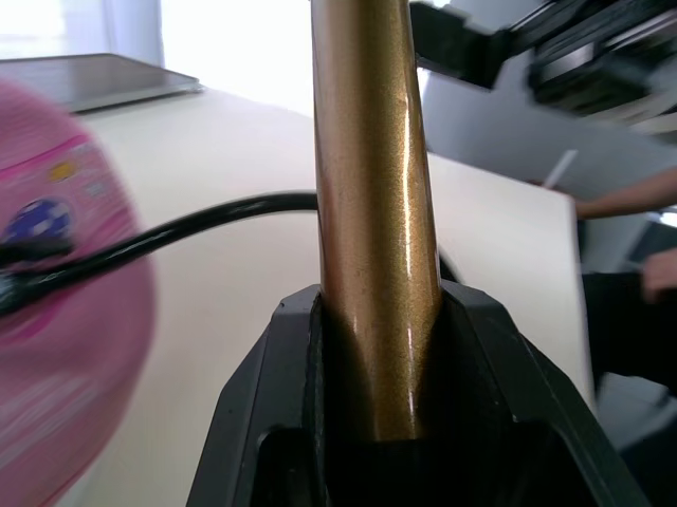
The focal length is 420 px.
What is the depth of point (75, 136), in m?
0.157
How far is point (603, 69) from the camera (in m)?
0.148
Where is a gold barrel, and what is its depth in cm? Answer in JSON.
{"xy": [382, 296], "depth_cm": 7.7}
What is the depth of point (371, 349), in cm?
7.5
